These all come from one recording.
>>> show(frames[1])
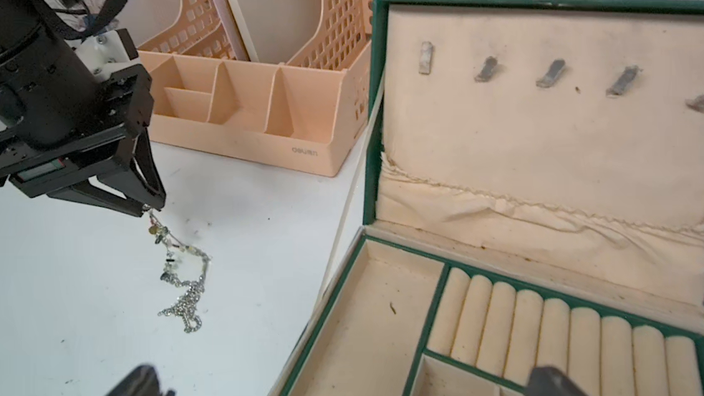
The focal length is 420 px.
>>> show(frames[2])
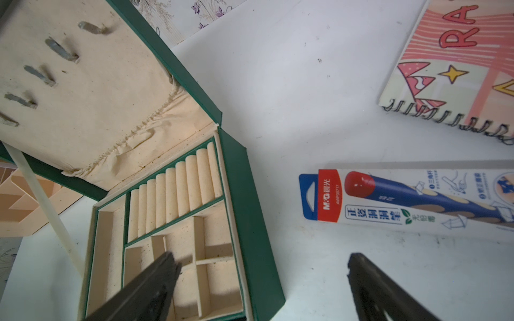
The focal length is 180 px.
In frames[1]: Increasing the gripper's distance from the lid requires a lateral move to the left.
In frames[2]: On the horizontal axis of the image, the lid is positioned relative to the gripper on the left.
